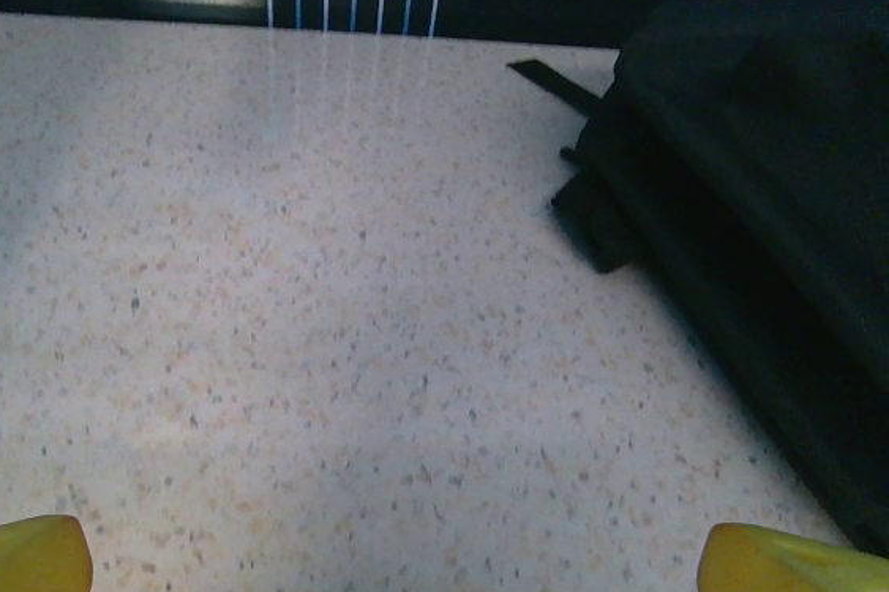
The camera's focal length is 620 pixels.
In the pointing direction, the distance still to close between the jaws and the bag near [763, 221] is 132 millimeters.
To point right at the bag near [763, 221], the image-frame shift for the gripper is up.
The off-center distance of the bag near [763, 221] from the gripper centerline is 122 millimeters to the right.
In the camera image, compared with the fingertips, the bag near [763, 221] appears higher.
